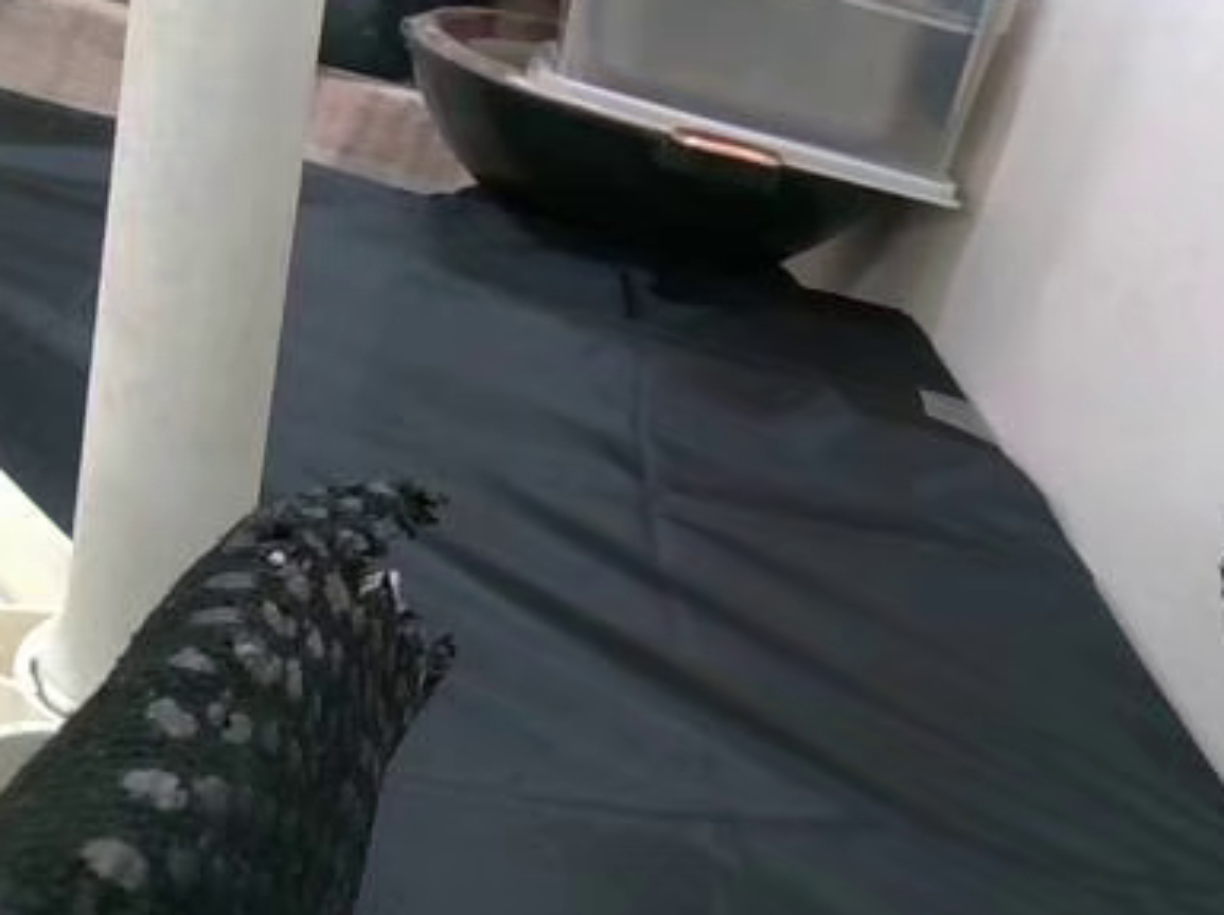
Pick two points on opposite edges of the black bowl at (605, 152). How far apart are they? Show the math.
Real span ≈ 30.4 cm
Edge pixels: (413, 57), (803, 250)
Span in the image = √((803 − 413)² + (250 − 57)²) = 435 px
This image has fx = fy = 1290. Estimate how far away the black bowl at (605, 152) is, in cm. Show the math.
Distance from the camera = focal length × real span ÷ span in the image = 1290 × 30.4 ÷ 435 = 90.2 cm
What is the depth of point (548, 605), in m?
0.436
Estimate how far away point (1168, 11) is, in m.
0.662
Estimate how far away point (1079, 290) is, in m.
0.684
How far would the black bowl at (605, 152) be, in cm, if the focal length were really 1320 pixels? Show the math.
Distance from the camera = focal length × real span ÷ span in the image = 1320 × 30.4 ÷ 435 = 92.2 cm
